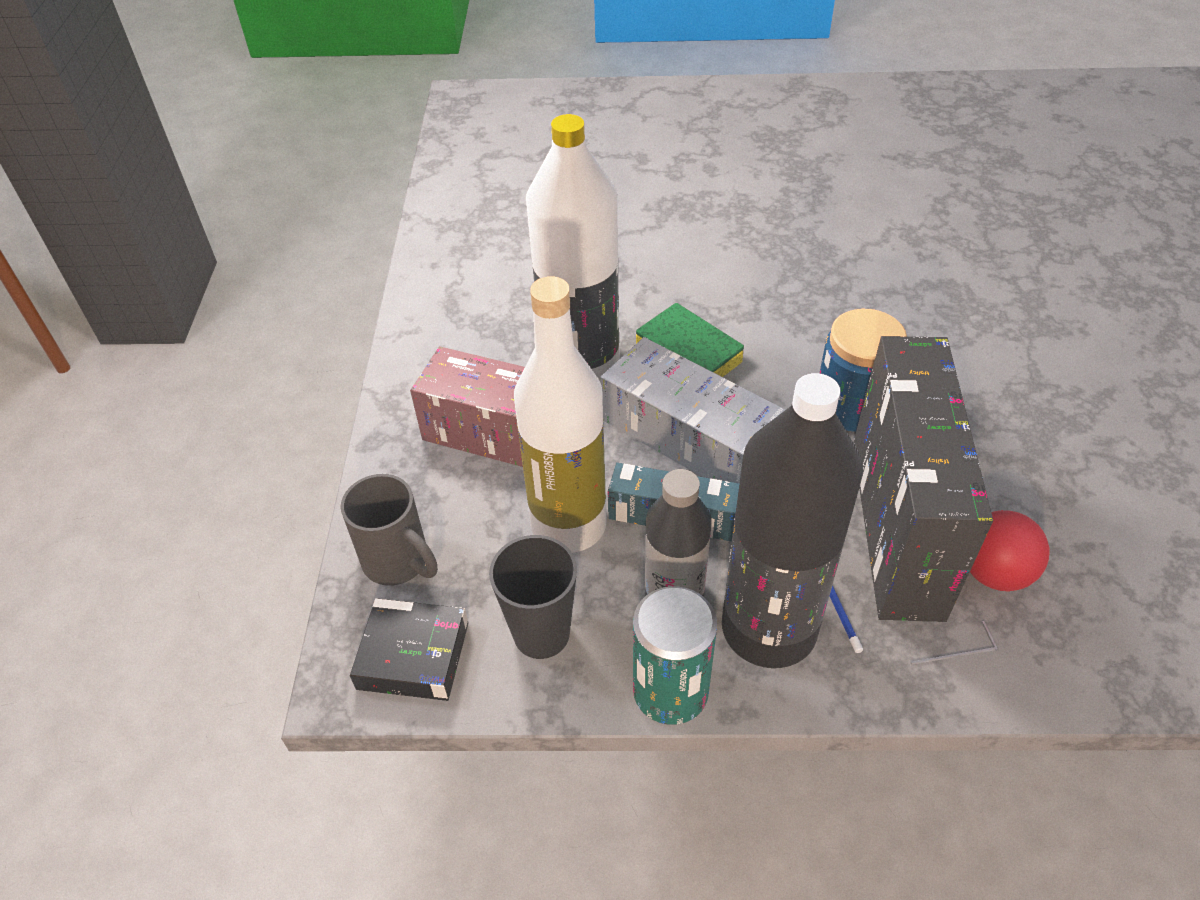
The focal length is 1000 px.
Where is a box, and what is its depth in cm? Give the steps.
Position in the image: (469, 404)
Edges: (461, 450), (483, 357)
Span in the image = √((483 − 461)² + (450 − 357)²) = 96 px
Actual span ≈ 10.1 cm
Depth = focal length × actual span ÷ span in the image = 1000 × 10.1 ÷ 96 = 105.2 cm
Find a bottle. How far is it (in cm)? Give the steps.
Position in the image: (790, 527)
Edges: (736, 513), (847, 528)
Span in the image = √((847 − 736)² + (528 − 513)²) = 112 px
Actual span ≈ 8.3 cm
Depth = focal length × actual span ÷ span in the image = 1000 × 8.3 ÷ 112 = 74.1 cm
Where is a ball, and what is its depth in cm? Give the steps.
Position in the image: (1011, 553)
Edges: (1000, 590), (1027, 516)
Span in the image = √((1027 − 1000)² + (590 − 516)²) = 79 px
Actual span ≈ 7.1 cm
Depth = focal length × actual span ÷ span in the image = 1000 × 7.1 ÷ 79 = 89.9 cm
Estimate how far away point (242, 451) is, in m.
1.926
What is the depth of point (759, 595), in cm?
80.7
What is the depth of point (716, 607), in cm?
92.8
